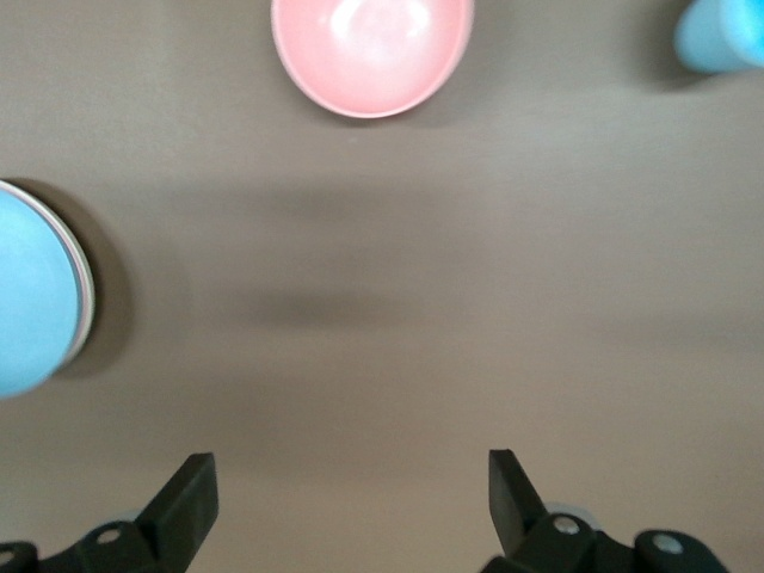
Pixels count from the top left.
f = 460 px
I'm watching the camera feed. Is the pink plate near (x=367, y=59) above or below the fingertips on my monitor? The pink plate near (x=367, y=59) appears above the fingertips in the photo.
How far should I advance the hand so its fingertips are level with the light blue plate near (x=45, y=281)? 27.1 centimetres along the approach axis.
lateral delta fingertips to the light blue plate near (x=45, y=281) I'd say 30.3 centimetres to the left.
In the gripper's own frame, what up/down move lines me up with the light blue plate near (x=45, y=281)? You'd move 3.6 centimetres up.
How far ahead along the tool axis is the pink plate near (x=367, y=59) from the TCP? Roughly 22.2 centimetres ahead of the tips.
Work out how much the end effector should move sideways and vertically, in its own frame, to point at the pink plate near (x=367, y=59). Go 0.1 centimetres to the left and 21.5 centimetres up.
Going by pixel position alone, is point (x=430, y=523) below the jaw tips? Yes.
